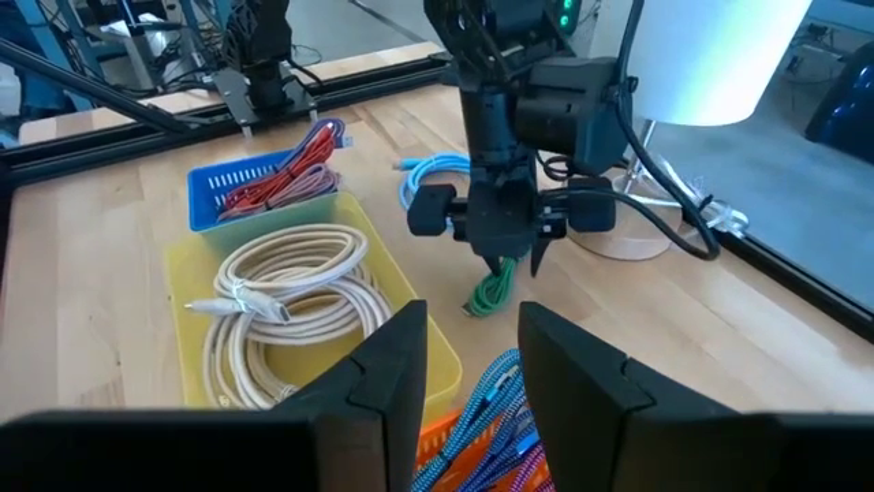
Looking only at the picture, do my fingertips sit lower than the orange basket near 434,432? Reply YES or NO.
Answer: NO
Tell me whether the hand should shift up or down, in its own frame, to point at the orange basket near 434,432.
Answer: down
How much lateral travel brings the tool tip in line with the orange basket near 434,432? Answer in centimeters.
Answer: 1.3 centimeters to the left
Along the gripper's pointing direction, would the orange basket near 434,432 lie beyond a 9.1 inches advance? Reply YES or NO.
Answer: NO
